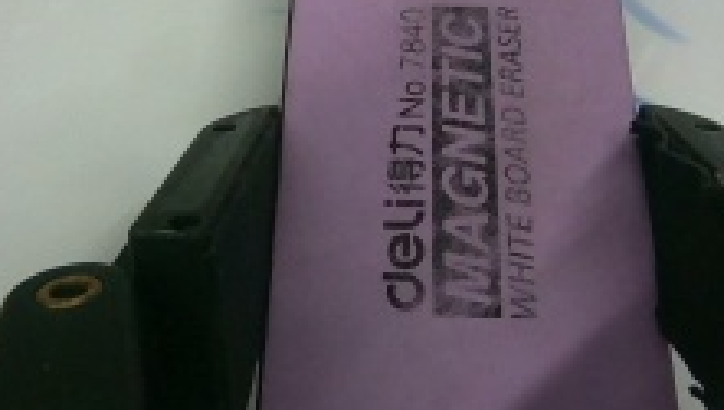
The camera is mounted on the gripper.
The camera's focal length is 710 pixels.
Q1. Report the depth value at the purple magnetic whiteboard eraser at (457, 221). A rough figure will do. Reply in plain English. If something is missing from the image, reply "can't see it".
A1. Maybe 85 millimetres.

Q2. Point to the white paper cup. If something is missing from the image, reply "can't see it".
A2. can't see it

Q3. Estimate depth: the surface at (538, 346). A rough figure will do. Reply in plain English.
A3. About 81 millimetres from the camera.

